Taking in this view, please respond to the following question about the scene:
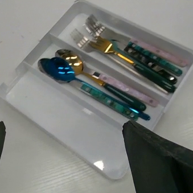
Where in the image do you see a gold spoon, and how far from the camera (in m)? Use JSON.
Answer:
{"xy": [70, 61], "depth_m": 0.418}

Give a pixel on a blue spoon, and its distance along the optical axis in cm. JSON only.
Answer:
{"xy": [57, 69], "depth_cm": 40.1}

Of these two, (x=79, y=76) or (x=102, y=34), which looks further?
(x=102, y=34)

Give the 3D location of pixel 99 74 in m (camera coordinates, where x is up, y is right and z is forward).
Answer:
(0.042, 0.005, 0.423)

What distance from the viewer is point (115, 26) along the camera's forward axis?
0.47 metres

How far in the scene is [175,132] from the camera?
39.3 centimetres

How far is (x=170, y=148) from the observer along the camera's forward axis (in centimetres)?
9.5

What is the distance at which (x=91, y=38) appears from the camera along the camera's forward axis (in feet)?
1.52

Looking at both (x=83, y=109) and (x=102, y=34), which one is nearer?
(x=83, y=109)

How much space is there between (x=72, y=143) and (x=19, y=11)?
341 mm

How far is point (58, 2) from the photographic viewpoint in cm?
51.9

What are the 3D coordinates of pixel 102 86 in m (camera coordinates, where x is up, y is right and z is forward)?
(0.019, 0.011, 0.419)

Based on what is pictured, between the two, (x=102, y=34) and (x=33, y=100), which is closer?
(x=33, y=100)

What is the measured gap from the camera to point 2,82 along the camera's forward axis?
0.43 m

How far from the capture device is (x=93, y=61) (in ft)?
1.40

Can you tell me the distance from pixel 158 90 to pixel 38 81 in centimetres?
22.5

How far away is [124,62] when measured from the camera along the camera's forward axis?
1.430 ft

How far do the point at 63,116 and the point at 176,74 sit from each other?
0.22 meters

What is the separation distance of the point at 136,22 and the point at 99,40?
0.341 ft
